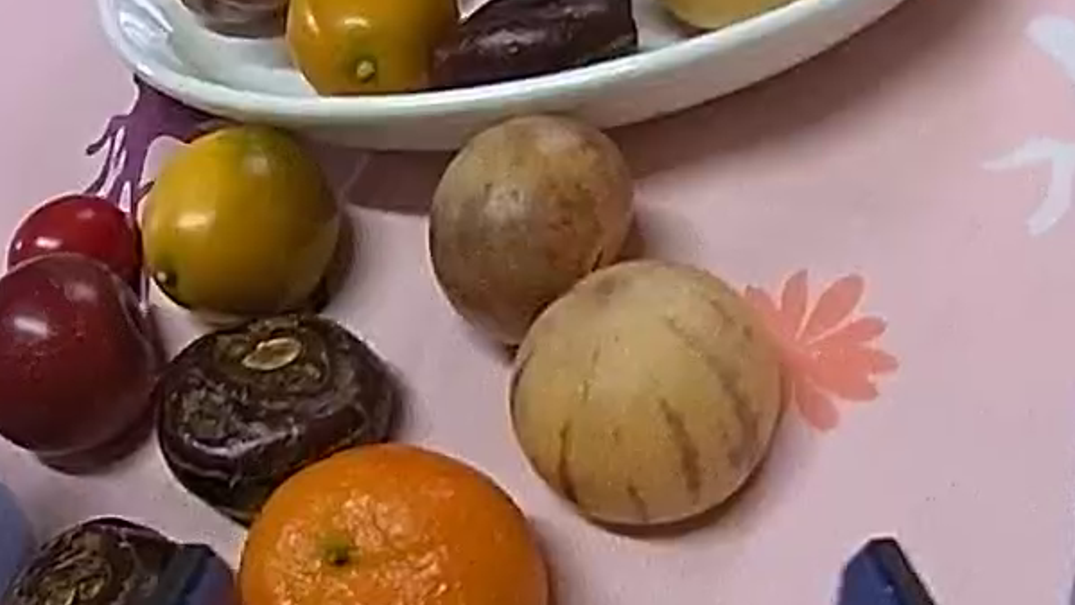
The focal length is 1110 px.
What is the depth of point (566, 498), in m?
0.17
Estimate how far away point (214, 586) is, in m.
0.10
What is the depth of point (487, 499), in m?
0.15
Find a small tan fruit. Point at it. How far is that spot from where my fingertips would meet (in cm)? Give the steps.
Where the fingertips would meet: at (556, 584), depth ~ 12.9 cm
Small tan fruit: at (645, 392), depth ~ 15.6 cm
Ahead = object depth - fingertip depth = 15.6 - 12.9 = 2.7 cm
Right of the fingertips ~ 1.3 cm
Down from the fingertips ~ -2.1 cm
Straight-line distance = sqrt(ahead**2 + right**2 + down**2) = sqrt(2.7**2 + 1.3**2 + (-2.1)**2) = 3.7 cm
